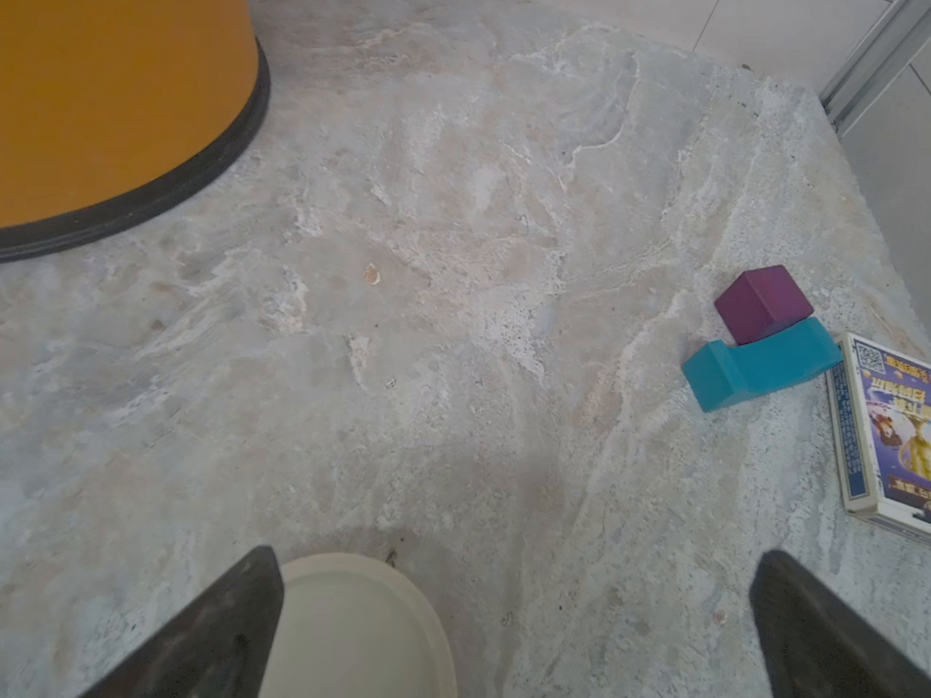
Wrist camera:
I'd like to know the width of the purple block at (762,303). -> 0.043 m
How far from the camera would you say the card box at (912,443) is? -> 0.240 m
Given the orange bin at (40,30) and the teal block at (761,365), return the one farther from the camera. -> the teal block
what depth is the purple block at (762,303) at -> 0.253 m
